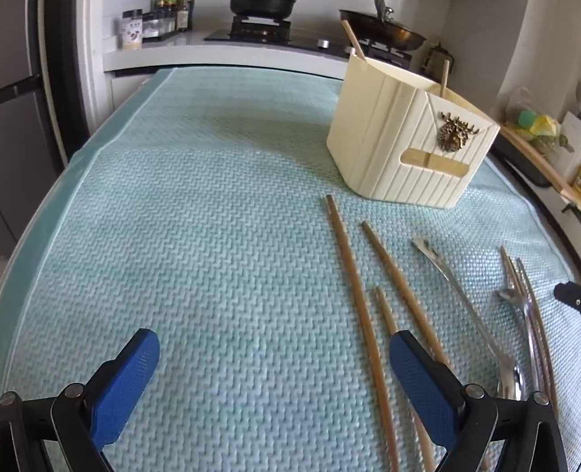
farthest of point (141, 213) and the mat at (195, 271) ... point (141, 213)
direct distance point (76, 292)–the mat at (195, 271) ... 89 millimetres
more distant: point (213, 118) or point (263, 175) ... point (213, 118)
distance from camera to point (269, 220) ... 225 millimetres
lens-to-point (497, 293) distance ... 221 millimetres
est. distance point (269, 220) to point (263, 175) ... 63 millimetres
